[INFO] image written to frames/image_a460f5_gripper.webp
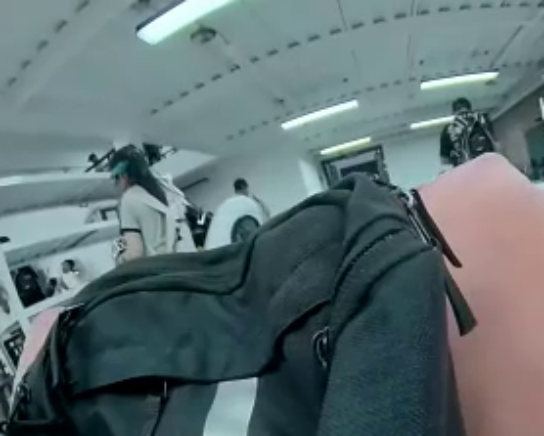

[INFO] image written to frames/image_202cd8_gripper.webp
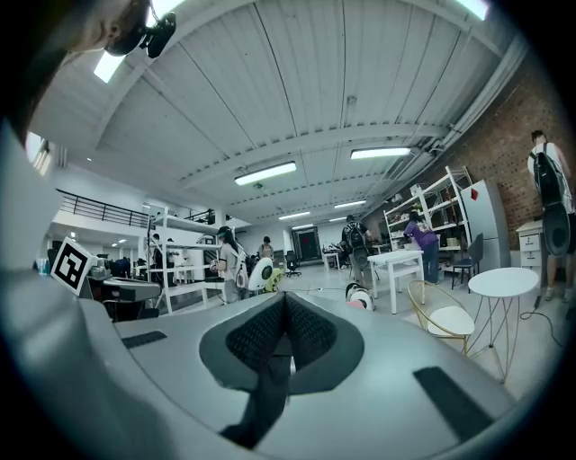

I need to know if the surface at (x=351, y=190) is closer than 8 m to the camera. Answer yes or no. yes
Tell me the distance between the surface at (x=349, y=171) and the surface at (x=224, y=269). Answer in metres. about 3.56 m
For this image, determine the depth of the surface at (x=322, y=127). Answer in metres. about 1.84 m
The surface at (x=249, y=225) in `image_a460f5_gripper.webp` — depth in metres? about 1.39 m
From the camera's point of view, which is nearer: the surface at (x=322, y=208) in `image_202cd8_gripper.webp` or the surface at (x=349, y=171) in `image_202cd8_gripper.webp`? the surface at (x=349, y=171) in `image_202cd8_gripper.webp`
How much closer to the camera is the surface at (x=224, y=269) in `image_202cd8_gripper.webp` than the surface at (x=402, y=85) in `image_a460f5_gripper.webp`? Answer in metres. 3.42 m
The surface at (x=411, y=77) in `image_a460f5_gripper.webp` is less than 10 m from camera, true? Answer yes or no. yes
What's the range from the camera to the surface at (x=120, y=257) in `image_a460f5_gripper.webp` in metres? about 1.49 m
